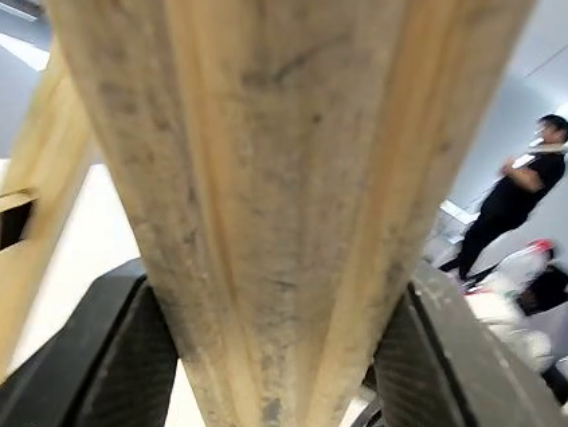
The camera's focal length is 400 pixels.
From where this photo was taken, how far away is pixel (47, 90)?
about 221 millimetres
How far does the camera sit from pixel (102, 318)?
about 63 millimetres
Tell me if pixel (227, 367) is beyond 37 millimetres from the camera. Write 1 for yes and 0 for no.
1
